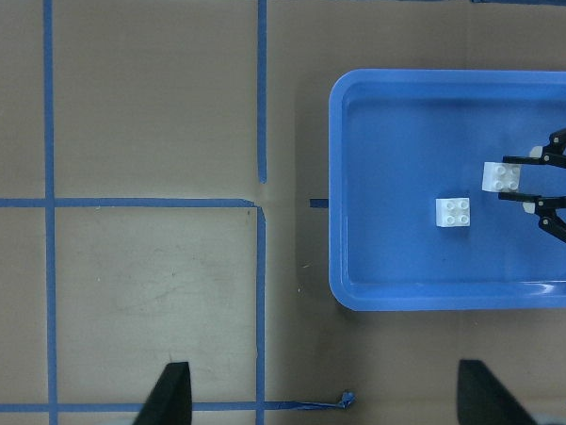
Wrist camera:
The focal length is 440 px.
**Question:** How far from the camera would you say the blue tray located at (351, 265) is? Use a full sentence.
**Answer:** From the viewpoint of this photo, the blue tray located at (351, 265) is 51.0 cm away.

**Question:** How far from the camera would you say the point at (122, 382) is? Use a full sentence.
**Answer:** From the viewpoint of this photo, the point at (122, 382) is 52.2 cm away.

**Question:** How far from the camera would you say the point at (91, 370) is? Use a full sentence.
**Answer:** From the viewpoint of this photo, the point at (91, 370) is 52.1 cm away.

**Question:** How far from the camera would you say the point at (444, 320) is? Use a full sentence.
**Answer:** From the viewpoint of this photo, the point at (444, 320) is 51.7 cm away.

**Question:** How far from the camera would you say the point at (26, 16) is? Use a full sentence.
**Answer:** From the viewpoint of this photo, the point at (26, 16) is 47.3 cm away.

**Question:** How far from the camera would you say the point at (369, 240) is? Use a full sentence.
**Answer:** From the viewpoint of this photo, the point at (369, 240) is 51.0 cm away.

